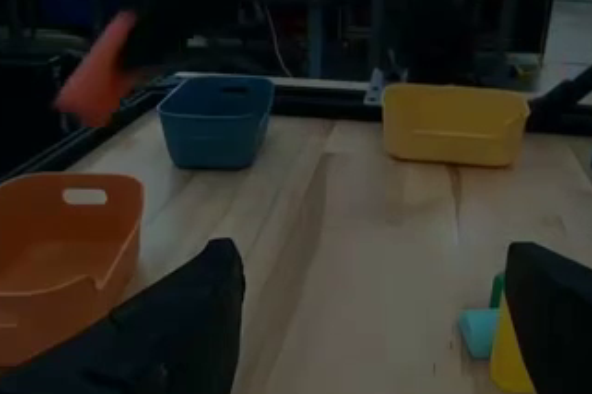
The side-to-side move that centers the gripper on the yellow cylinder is 8.6 centimeters right.
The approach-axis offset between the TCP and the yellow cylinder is 17.2 centimeters.
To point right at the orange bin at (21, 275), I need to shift 22.6 centimeters left and 15.4 centimeters down.
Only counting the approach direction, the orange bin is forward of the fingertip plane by 26.5 centimeters.
